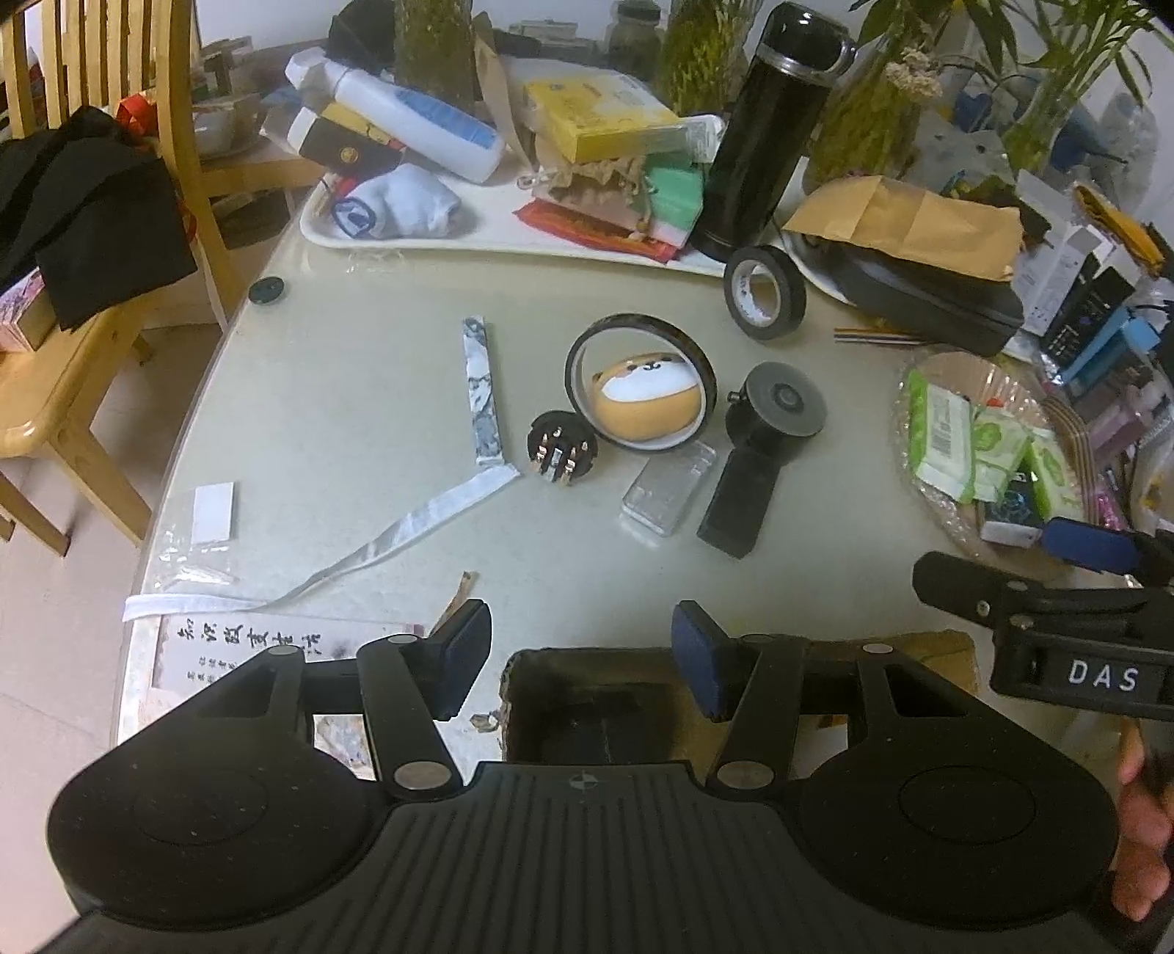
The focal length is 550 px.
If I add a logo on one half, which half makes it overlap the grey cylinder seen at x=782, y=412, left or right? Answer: right
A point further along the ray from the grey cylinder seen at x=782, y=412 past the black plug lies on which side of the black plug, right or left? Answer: left
